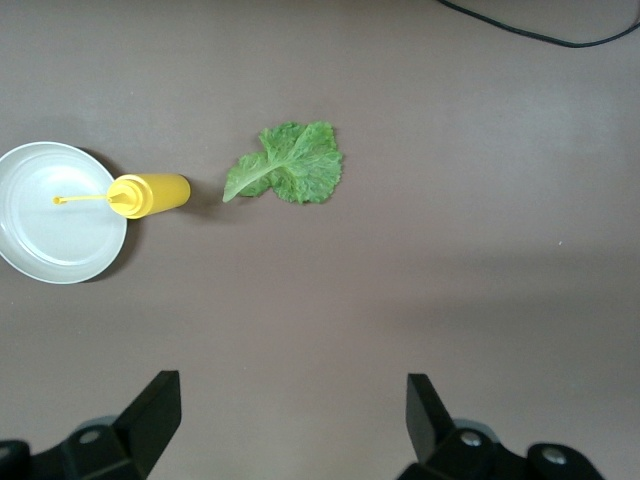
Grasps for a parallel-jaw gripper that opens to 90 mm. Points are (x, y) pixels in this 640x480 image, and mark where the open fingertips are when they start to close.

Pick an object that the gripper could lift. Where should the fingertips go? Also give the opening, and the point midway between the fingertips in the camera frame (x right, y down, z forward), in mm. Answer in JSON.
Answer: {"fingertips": [[131, 164], [141, 226]], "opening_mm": 68, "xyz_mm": [-205, -50, 424]}

